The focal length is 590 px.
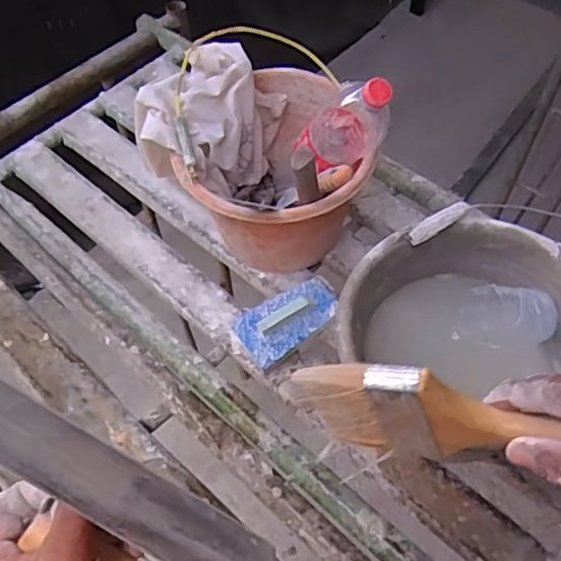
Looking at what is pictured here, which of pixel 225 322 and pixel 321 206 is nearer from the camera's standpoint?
pixel 321 206

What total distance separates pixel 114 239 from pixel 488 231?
0.572m

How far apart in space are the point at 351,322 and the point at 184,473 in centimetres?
29.5

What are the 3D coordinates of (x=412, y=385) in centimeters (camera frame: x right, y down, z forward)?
(7.6, 6.0, 34.1)

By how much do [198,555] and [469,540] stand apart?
0.469m

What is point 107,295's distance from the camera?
89.6 cm

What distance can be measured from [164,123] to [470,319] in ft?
1.503

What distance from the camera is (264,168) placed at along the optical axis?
91.4 cm

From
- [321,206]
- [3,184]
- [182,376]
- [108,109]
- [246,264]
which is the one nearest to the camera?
[321,206]

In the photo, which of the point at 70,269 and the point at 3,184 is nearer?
the point at 70,269

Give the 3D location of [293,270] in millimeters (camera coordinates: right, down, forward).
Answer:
(19, -14, 881)

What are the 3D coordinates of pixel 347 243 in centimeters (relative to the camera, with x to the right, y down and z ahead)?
(10.3, -5.8, 92.3)

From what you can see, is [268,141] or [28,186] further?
[28,186]

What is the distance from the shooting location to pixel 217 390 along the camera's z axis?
2.650ft

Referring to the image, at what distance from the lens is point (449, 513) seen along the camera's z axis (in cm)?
70.3

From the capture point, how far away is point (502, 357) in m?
0.701

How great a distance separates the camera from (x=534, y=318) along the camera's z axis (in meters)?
0.676

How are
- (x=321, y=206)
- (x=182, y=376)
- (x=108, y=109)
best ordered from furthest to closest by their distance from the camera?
(x=108, y=109) > (x=182, y=376) > (x=321, y=206)

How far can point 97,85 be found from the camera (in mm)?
1221

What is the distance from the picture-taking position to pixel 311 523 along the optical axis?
706 mm

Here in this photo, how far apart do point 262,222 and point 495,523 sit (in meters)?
0.447

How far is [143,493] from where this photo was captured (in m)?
0.362

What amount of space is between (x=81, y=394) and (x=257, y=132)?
0.438 meters
